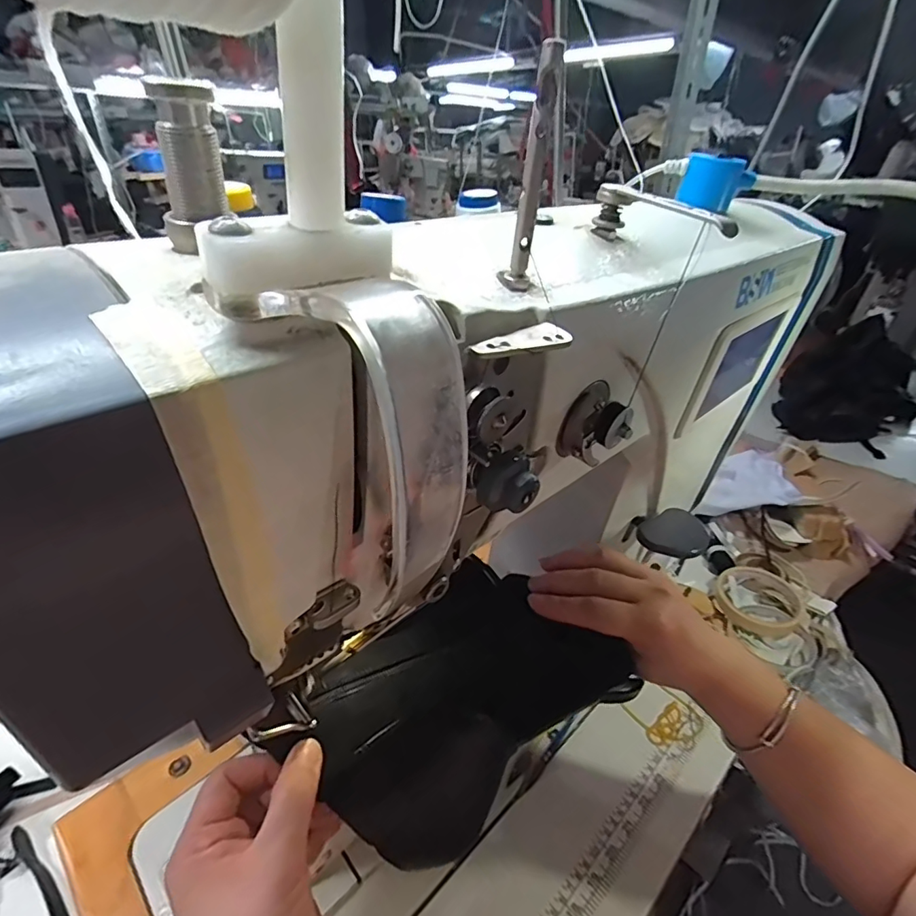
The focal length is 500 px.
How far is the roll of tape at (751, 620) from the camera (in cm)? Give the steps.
Endpoints: (714, 581), (809, 620)
Real size ≈ 11.9 cm
Apparent size = √((809 − 714)² + (620 − 581)²) = 103 px
Depth = focal length × real size / apparent size = 500 × 11.9 / 103 = 57.8 cm
